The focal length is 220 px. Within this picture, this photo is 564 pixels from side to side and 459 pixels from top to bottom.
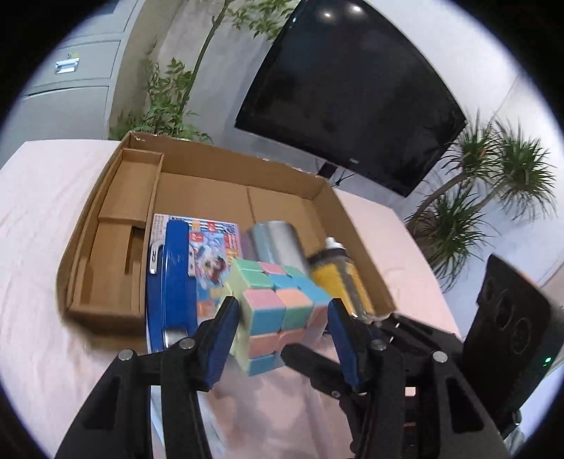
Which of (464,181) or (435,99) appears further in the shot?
(464,181)

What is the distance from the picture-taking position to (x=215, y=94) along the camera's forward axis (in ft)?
2.537

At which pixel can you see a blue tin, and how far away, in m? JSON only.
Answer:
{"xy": [173, 282], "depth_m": 0.183}

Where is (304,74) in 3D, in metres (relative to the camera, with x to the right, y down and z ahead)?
(0.076, -0.575, 0.586)

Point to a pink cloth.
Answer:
[42, 219]

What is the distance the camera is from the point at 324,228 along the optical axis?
478 mm

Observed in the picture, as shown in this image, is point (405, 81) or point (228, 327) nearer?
point (228, 327)

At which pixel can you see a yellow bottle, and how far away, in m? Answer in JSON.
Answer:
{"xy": [342, 275], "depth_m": 0.283}

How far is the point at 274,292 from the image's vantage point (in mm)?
133

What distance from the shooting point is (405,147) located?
849 millimetres

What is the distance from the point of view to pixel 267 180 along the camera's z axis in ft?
1.439

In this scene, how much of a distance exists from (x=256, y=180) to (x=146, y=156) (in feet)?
0.742

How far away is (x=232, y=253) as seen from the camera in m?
0.280

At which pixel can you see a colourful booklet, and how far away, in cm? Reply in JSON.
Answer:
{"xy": [215, 254], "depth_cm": 26.8}

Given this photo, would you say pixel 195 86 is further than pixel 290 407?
Yes

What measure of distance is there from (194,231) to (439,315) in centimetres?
70.2

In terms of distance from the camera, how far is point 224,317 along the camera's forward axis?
0.100 m

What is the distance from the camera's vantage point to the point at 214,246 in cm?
27.6

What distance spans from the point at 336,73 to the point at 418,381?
853mm

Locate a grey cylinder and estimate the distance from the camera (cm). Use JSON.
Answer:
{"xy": [279, 244], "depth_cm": 27.4}

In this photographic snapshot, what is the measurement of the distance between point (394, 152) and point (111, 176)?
3.467 ft

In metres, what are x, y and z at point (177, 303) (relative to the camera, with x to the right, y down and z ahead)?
(-0.096, 0.057, 0.176)

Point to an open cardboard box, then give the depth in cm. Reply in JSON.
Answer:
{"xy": [197, 198], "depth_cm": 35.8}
